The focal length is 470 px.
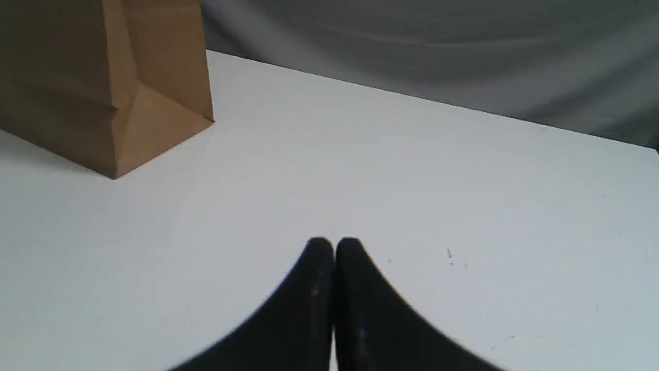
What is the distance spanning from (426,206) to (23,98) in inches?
15.94

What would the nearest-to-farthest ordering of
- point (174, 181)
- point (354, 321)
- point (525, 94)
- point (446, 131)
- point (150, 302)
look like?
point (354, 321) → point (150, 302) → point (174, 181) → point (446, 131) → point (525, 94)

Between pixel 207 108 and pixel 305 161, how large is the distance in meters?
0.131

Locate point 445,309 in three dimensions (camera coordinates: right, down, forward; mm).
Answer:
(86, 115, 361)

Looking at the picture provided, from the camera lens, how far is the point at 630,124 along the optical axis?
1.224 meters

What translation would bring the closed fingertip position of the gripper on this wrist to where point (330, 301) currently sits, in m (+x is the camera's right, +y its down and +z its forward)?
(-0.001, -0.001, -0.027)

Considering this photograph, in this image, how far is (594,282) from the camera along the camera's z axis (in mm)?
406

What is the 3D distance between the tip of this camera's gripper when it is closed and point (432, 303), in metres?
0.268

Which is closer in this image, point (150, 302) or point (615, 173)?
point (150, 302)

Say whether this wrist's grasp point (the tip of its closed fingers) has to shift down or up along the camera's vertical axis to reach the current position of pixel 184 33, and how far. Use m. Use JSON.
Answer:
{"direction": "up", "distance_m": 0.157}

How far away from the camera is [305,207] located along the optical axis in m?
0.446

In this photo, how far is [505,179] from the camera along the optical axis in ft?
1.746

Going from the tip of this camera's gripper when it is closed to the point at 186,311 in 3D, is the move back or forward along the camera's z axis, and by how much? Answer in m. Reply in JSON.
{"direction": "forward", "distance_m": 0.210}

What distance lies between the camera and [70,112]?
0.434 metres

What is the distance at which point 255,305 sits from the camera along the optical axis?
1.124 feet

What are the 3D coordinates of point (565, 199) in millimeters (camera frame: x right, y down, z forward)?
(252, 43, 511)

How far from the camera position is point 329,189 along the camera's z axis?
1.560 ft

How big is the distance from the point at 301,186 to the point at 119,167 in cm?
17.5

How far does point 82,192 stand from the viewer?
1.400ft

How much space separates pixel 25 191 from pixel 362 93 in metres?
0.437

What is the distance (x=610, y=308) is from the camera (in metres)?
0.382

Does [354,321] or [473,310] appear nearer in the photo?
[354,321]

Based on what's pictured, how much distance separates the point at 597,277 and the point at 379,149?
0.843 ft

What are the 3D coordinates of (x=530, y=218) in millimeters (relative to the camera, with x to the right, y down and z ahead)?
(198, 59, 474)

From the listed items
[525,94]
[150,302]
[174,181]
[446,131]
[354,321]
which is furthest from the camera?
[525,94]

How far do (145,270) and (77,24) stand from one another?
0.671ft

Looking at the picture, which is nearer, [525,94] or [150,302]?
[150,302]
